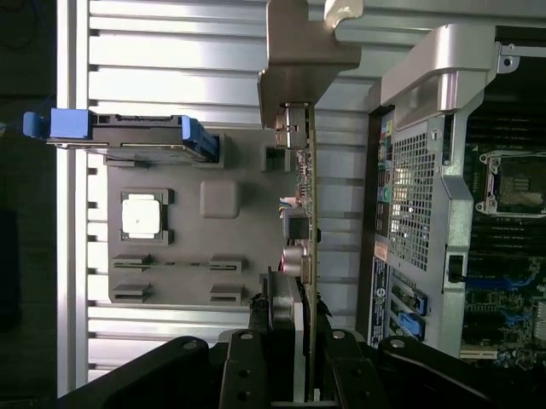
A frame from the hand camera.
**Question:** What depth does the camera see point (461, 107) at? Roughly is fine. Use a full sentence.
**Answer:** Seen from the camera, point (461, 107) lies at a depth of 24 cm.

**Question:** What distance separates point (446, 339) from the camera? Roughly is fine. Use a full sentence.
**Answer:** The depth of point (446, 339) is 24 cm.

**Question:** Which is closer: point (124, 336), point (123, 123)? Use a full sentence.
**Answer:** Of point (124, 336) and point (123, 123), the lower depth value goes to point (123, 123).

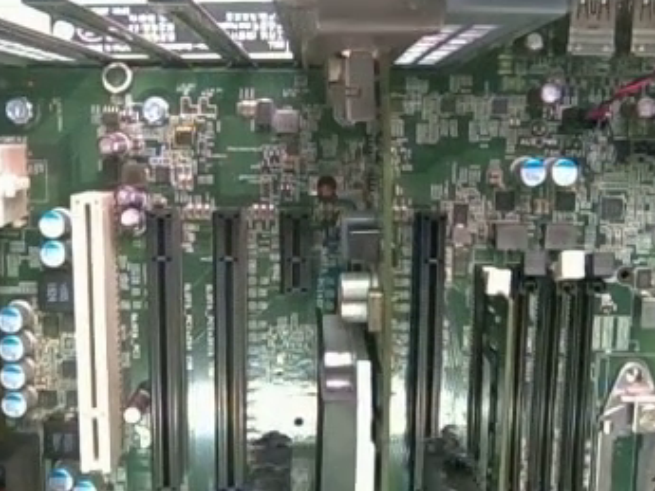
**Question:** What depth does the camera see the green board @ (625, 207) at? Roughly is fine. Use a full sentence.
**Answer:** Seen from the camera, the green board @ (625, 207) lies at a depth of 23 cm.

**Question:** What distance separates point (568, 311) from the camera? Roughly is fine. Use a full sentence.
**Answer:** The depth of point (568, 311) is 23 cm.

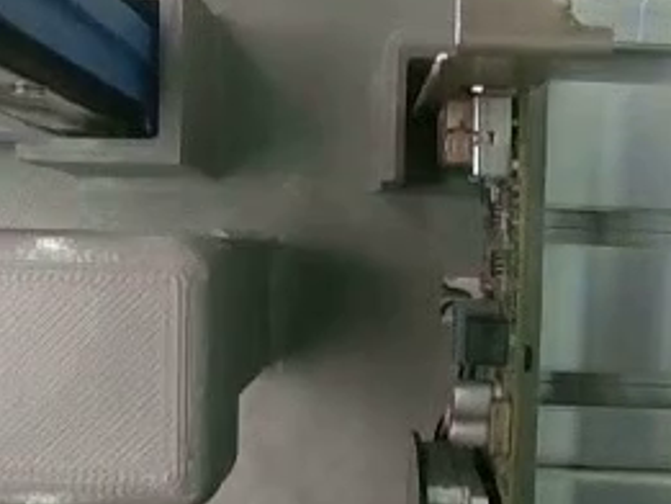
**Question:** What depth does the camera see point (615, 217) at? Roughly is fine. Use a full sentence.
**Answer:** Seen from the camera, point (615, 217) lies at a depth of 24 cm.

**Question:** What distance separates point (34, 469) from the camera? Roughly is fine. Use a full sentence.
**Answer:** The depth of point (34, 469) is 10 cm.

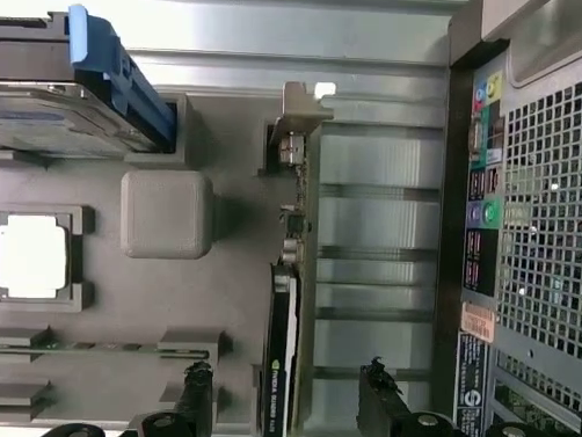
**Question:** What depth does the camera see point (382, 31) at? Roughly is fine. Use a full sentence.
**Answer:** Seen from the camera, point (382, 31) lies at a depth of 30 cm.

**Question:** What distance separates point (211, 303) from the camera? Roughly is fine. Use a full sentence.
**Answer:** The depth of point (211, 303) is 29 cm.

